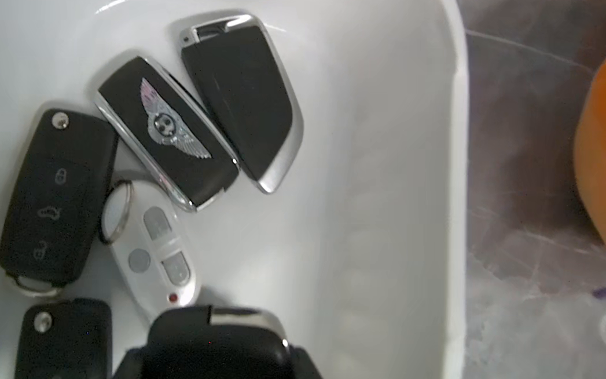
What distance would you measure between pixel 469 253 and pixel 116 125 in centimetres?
17.6

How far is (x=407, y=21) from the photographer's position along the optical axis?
0.517ft

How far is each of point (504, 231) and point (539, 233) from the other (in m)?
0.020

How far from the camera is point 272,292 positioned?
0.178 m

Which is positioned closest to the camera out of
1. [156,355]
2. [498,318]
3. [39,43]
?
[156,355]

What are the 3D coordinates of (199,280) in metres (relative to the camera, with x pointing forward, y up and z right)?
(0.158, -0.035, -0.043)

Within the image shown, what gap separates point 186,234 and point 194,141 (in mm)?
37

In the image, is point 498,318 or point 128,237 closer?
point 128,237

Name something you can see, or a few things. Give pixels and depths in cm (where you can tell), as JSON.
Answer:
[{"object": "storage box", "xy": [395, 135]}, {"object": "keys", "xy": [165, 121], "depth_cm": 15.1}]

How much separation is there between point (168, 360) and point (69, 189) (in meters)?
0.088

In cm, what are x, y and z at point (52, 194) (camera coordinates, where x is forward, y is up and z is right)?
(13.2, -0.2, -9.4)

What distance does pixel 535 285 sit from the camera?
22.3 centimetres

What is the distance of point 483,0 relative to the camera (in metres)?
0.237

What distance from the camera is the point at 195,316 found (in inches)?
3.37

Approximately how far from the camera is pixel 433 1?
0.147 metres

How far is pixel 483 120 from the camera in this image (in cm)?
22.7

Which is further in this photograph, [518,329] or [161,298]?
[518,329]

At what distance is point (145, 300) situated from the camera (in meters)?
0.148
